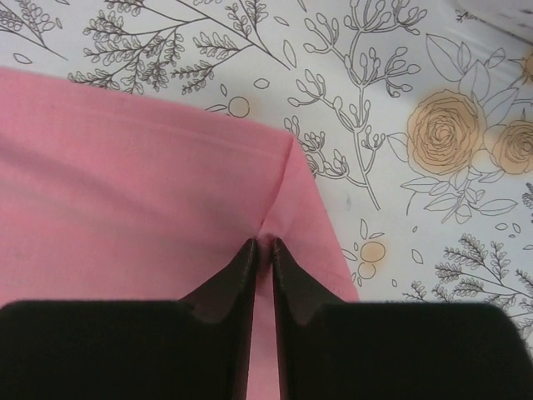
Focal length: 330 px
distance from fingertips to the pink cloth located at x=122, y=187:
67 mm.
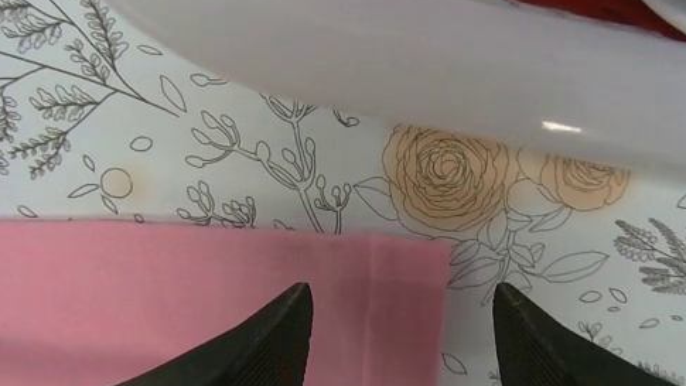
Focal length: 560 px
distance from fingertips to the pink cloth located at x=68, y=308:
102 mm.
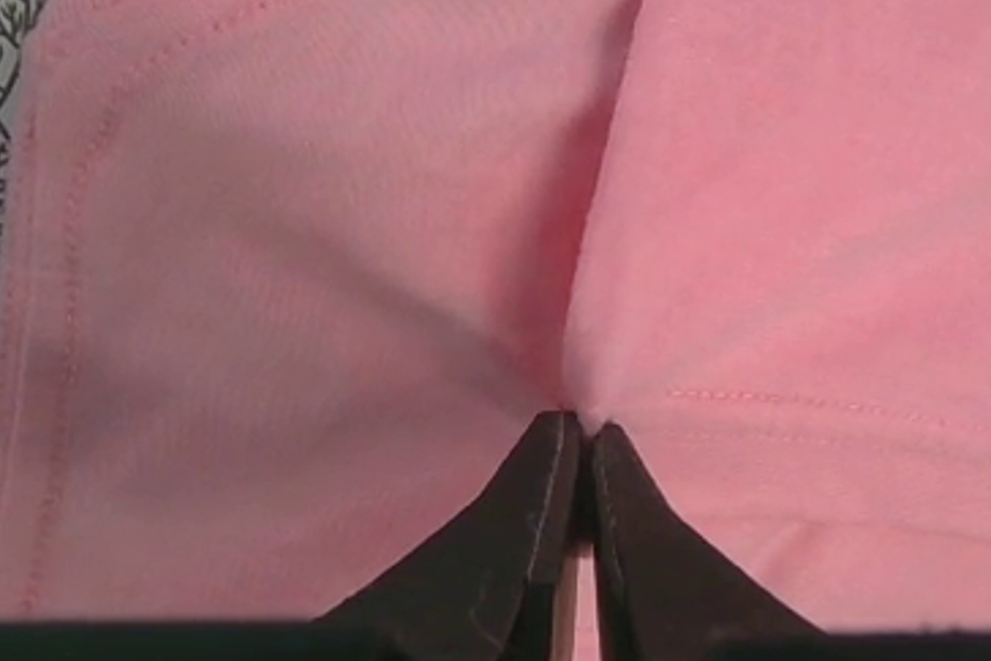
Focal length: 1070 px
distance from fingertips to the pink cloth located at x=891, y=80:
71 mm.
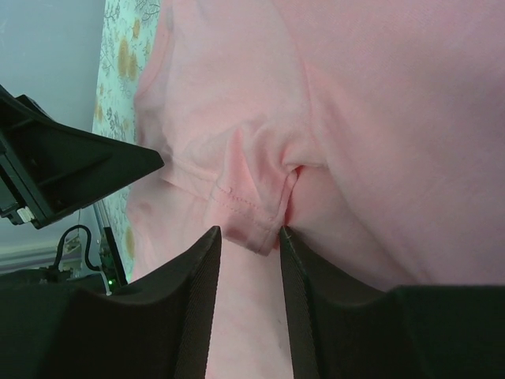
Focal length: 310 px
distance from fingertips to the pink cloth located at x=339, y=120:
66 mm.
